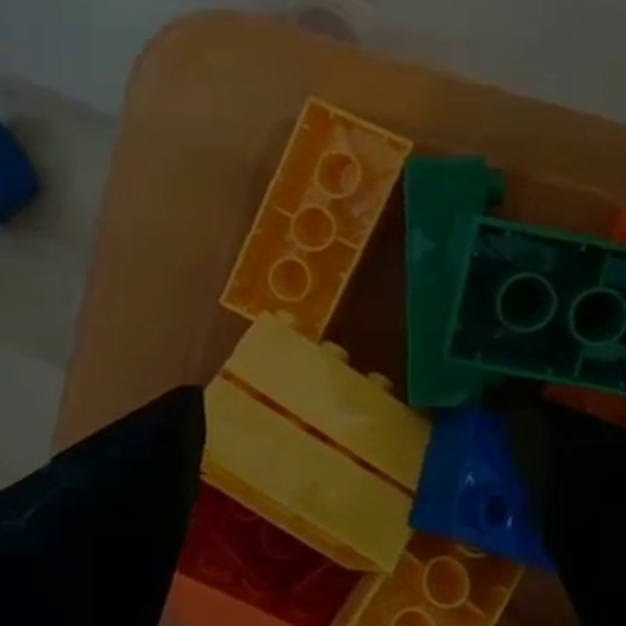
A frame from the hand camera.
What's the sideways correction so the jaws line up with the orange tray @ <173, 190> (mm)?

Estimate: 55 millimeters to the left.

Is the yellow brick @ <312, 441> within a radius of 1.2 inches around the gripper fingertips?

no

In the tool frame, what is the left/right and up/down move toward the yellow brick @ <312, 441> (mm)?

It's 9 millimeters to the left and 33 millimeters down in the gripper's frame.

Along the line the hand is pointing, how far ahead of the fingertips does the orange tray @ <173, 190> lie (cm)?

10.8 centimeters more.

